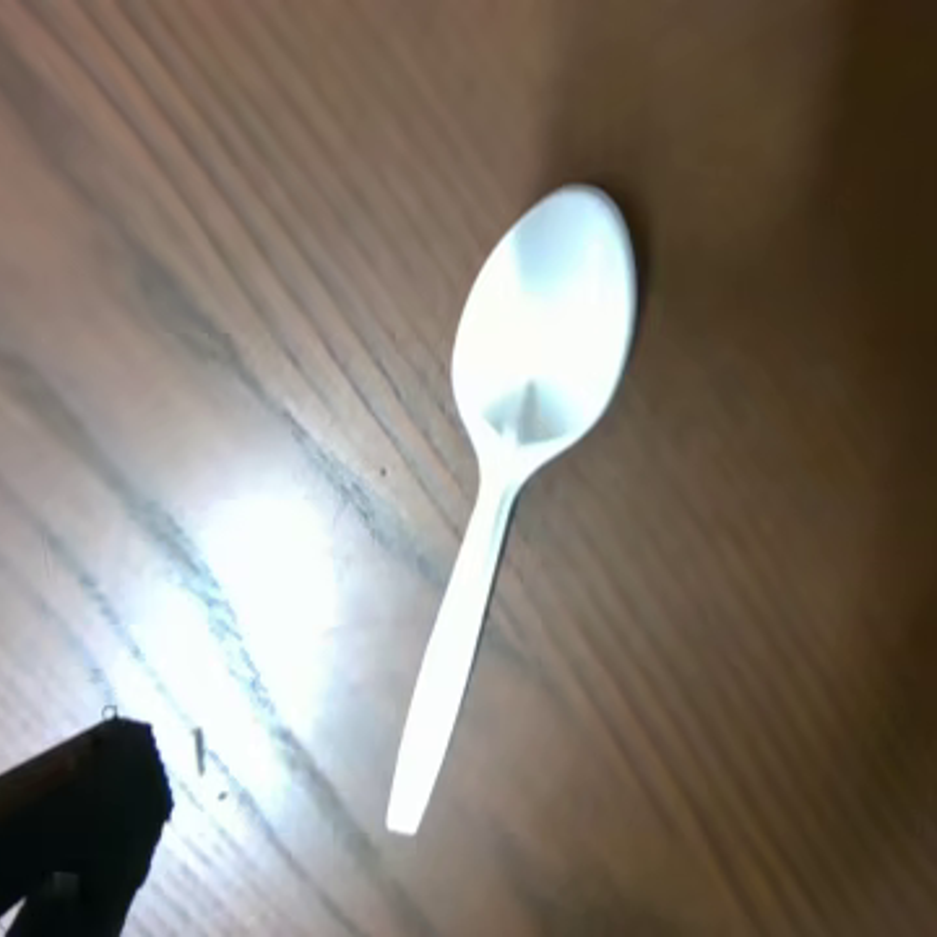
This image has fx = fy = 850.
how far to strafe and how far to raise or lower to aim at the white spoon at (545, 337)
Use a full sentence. Lining the jaws up with the white spoon requires a translation of 0.0cm right and 1.3cm up.
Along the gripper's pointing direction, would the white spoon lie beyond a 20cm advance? No.
